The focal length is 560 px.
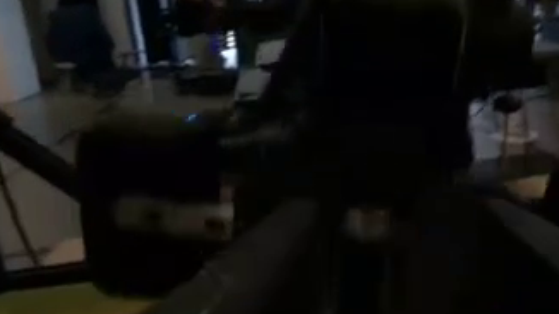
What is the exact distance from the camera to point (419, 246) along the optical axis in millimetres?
142

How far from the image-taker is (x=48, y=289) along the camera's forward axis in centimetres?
51.9

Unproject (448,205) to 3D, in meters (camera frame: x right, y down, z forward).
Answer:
(0.045, 0.013, 0.145)

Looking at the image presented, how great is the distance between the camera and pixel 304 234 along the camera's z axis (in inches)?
3.53

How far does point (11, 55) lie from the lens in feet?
17.739

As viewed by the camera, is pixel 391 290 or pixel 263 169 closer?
pixel 391 290

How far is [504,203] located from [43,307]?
49.4 centimetres

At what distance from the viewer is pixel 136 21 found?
5.311 metres

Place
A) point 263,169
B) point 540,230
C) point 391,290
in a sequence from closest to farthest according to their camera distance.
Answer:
point 540,230
point 391,290
point 263,169

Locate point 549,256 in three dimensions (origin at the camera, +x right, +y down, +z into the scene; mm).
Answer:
(38, 14, 75)

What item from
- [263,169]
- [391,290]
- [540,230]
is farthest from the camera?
[263,169]

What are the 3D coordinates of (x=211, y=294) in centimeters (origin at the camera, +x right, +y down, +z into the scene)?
(-0.8, 1.6, 6.8)

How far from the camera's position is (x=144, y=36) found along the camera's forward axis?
5.214 m

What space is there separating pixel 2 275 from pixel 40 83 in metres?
5.415

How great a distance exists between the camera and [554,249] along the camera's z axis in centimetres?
7.7

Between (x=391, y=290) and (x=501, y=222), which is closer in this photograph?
(x=501, y=222)

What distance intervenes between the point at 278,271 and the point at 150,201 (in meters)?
0.111

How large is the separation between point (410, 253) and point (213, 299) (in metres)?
0.084

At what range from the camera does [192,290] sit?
0.226 ft

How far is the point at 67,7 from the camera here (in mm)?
5003

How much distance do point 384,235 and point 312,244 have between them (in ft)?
0.162

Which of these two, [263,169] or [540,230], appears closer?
[540,230]

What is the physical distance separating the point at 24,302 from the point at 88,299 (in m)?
0.050
